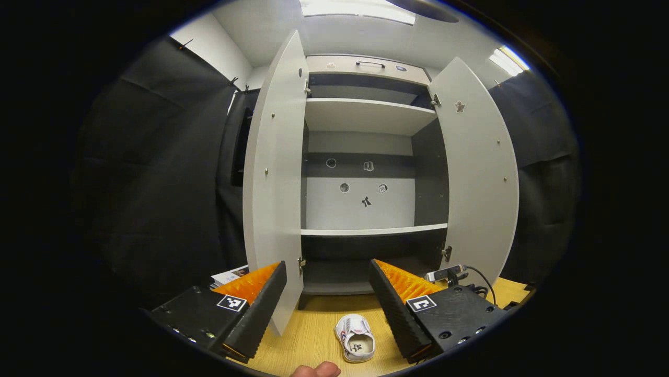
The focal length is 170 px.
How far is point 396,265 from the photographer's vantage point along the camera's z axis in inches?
20.62

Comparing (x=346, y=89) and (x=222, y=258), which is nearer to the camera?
(x=346, y=89)

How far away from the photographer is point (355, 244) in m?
0.63

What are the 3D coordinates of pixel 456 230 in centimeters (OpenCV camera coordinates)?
(35.0, 13.0, 36.5)

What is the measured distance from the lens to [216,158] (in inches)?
29.97

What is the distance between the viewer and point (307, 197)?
68.4 cm

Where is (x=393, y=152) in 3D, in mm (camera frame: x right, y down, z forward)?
(263, -189, 678)

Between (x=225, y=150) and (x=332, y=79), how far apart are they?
745 mm

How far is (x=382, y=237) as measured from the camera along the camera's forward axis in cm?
63.5

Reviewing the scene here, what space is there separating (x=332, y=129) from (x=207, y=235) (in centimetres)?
87.3

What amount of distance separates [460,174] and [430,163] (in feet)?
0.61

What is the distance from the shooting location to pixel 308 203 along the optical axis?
684 mm

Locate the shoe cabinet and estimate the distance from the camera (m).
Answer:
(366, 156), 0.680 m

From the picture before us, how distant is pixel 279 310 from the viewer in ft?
0.63

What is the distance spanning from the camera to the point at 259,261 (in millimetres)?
170

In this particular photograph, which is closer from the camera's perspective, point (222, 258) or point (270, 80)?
point (270, 80)

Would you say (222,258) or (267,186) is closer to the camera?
(267,186)

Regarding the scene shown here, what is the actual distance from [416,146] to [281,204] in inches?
24.80
